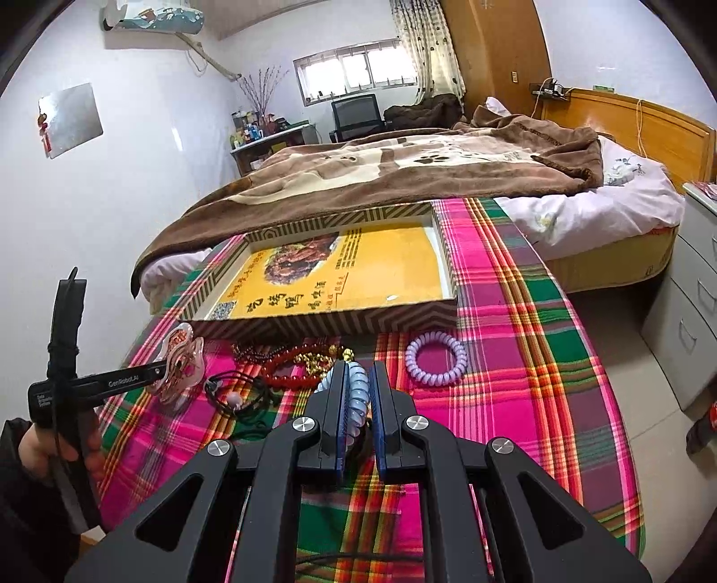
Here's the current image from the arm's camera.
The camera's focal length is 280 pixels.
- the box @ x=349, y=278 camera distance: 33.3 centimetres
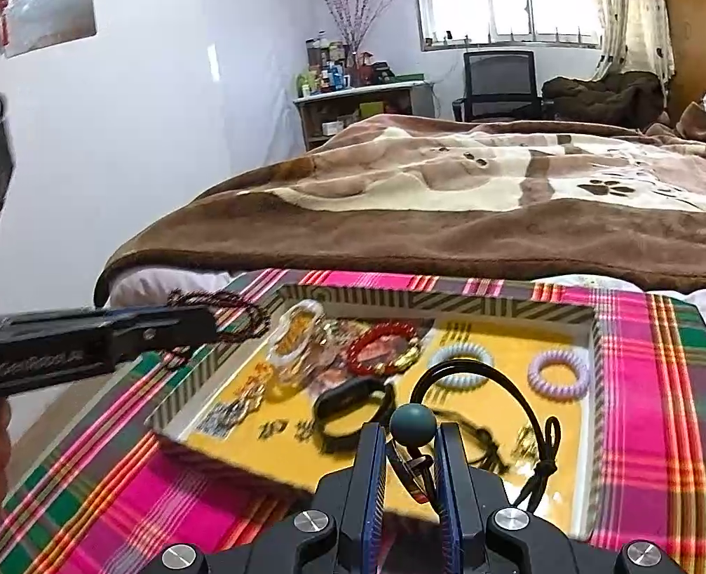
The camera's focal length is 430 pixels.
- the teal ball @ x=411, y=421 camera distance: 11.3 centimetres
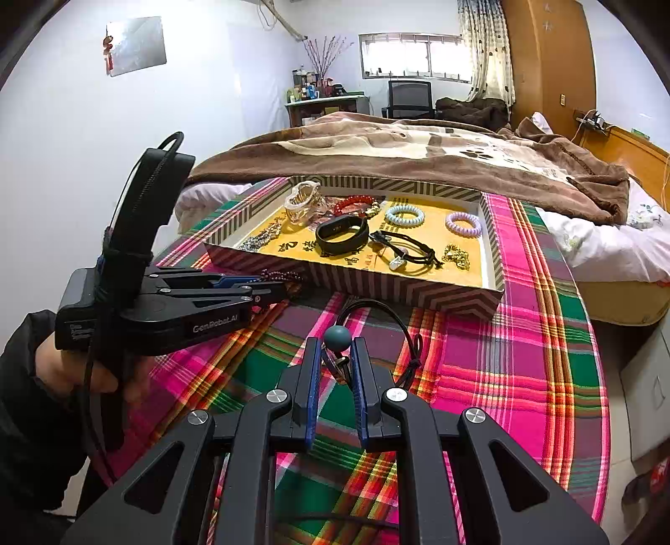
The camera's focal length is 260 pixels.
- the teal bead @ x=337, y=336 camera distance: 11.8 centimetres
